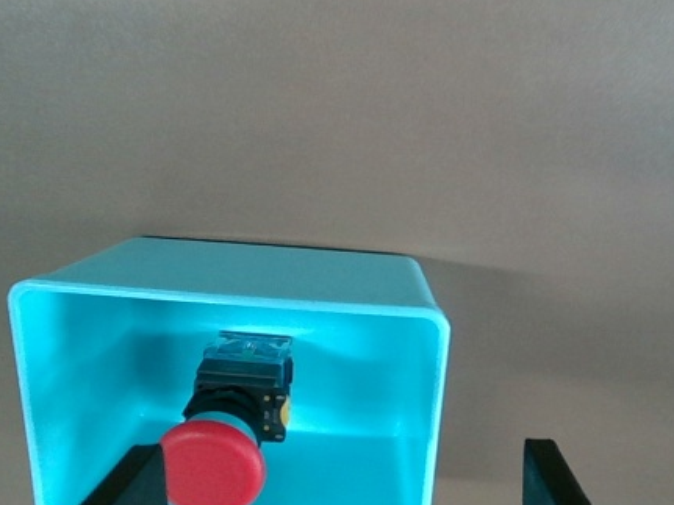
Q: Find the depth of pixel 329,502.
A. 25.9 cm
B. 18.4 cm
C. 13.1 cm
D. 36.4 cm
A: A.
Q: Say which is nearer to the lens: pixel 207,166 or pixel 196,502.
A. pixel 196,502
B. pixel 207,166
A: A.
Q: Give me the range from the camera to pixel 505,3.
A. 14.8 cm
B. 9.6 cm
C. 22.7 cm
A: C.
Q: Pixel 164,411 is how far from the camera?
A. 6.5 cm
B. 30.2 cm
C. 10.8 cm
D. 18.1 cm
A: B.
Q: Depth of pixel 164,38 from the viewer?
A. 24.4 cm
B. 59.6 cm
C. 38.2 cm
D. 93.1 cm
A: A.
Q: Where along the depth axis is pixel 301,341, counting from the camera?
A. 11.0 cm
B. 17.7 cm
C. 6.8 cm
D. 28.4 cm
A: D.
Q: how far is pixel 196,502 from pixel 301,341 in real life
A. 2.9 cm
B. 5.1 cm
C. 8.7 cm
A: C.
